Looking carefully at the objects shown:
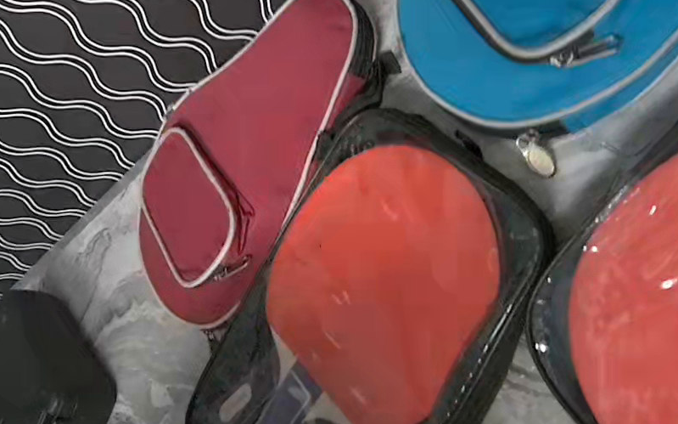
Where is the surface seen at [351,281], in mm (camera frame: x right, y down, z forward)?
(7, 42, 376)

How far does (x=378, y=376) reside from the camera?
0.35 m

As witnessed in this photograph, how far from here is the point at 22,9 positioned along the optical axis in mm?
472

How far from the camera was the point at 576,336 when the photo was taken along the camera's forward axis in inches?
11.12

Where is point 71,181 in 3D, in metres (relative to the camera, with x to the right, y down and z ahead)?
(-0.312, -0.034, 0.654)

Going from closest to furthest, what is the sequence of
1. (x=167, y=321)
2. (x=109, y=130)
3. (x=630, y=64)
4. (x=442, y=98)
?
(x=630, y=64) < (x=442, y=98) < (x=167, y=321) < (x=109, y=130)

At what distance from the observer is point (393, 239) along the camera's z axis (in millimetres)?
361

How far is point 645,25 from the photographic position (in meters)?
0.29

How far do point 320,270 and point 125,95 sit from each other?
31.3 cm

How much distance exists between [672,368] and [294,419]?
0.755 ft

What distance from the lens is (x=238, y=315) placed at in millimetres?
435

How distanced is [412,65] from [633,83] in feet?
0.45

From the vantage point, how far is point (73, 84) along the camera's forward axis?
54.6cm

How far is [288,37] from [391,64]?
0.279 feet

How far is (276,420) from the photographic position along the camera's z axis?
1.301ft

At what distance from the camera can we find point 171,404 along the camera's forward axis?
500mm

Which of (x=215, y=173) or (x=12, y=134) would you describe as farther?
(x=12, y=134)

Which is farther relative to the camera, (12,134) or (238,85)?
(12,134)

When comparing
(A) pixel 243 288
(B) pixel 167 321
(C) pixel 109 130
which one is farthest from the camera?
(C) pixel 109 130

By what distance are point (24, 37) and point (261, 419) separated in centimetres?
36.8

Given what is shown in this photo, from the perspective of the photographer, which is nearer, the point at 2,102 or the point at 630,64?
the point at 630,64

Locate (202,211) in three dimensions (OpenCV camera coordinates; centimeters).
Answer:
(-11.3, -0.2, 46.5)

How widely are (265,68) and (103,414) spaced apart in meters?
0.34
